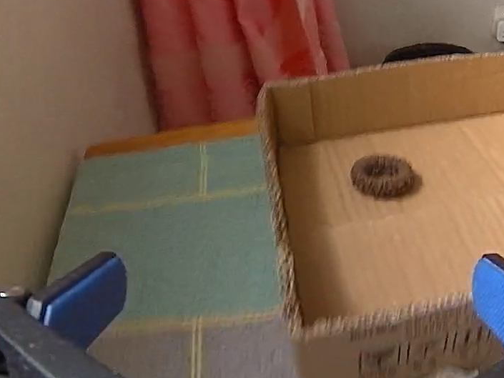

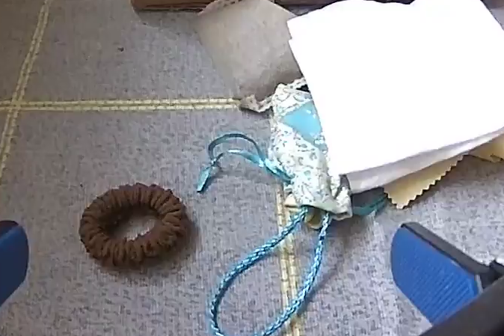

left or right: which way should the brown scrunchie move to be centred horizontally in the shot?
Right
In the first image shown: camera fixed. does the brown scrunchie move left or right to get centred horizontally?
Left
